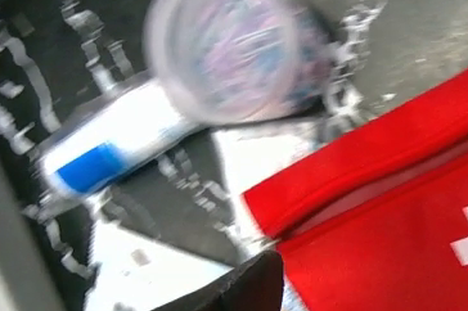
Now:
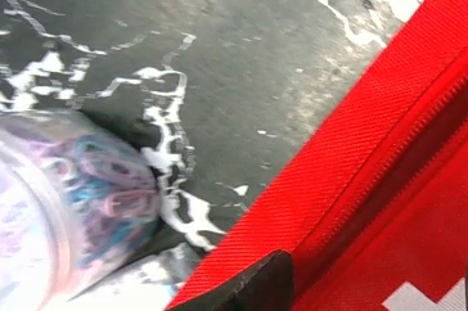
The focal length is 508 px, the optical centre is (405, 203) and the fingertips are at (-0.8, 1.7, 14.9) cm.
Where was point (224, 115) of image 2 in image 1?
[400, 39]
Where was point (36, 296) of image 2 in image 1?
[256, 103]
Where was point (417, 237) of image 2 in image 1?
out of view
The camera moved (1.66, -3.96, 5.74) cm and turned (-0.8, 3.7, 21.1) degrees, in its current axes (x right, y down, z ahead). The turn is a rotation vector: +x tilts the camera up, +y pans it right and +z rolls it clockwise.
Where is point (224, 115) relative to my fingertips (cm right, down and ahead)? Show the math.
Same point in image 1: (400, 39)
Lens distortion: small
Without the rotation = (400, 39) rotated by (0.8, -3.7, -21.1) degrees = (307, 49)
Shift in x = 307 − 224 = 83 px
Pixels from centre = 307 − 405 = -98 px
Depth = (focal length × move right − pixels from centre × move ahead) / shift = (508 × 1.66 − (-98) × 5.74) / 83 = (843.28 − (-562.52)) / 83 = 1405.8 / 83 = 16.9 cm
Right of the camera = (x − centre x) × depth / focal length = (224 − 405) × 16.9 / 508 = -6.0 cm
Down from the camera = (y − centre y) × depth / focal length = (115 − 203) × 16.9 / 508 = -2.9 cm
From the fingertips = (right, down, depth) − fingertips = (-6.0, -2.9, 16.9) − (-0.8, 1.7, 14.9) = (-5.2, -4.6, 2.0) cm
Would closing now pinch that exact spot? no
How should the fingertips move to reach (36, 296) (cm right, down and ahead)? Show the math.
Same point in image 1: (256, 103)
Lens distortion: small
Without the rotation = (256, 103) rotated by (0.8, -3.7, -21.1) degrees = (192, 161)
Shift in x = 192 − 36 = 156 px
Pixels from centre = 192 − 405 = -213 px
Depth = (focal length × move right − pixels from centre × move ahead) / shift = (508 × 1.66 − (-213) × 5.74) / 156 = (843.28 − (-1222.62)) / 156 = 2065.9 / 156 = 13.2 cm
Right of the camera = (x − centre x) × depth / focal length = (36 − 405) × 13.2 / 508 = -9.6 cm
Down from the camera = (y − centre y) × depth / focal length = (296 − 203) × 13.2 / 508 = 2.4 cm
From the fingertips = (right, down, depth) − fingertips = (-9.6, 2.4, 13.2) − (-0.8, 1.7, 14.9) = (-8.8, 0.7, -1.7) cm
Would closing now pinch that exact spot? no
